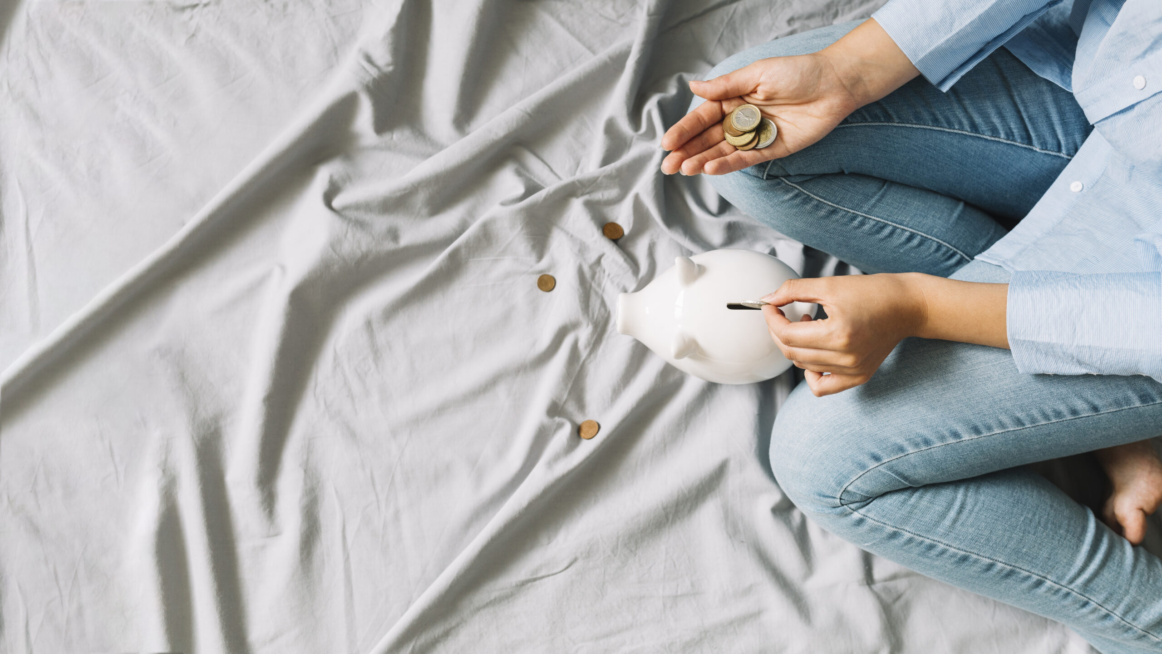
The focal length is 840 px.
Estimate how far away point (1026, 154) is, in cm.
74.9
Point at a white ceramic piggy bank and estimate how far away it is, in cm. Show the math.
Position in the image: (708, 320)
Endpoints: (617, 313), (812, 315)
Apparent span = sqrt((812 - 617)**2 + (315 - 313)**2) = 195 px
True span ~ 17.0 cm
Distance = focal length * true span / apparent span = 840 * 17.0 / 195 = 73.2 cm
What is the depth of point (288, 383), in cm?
82.8
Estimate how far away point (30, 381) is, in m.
0.808
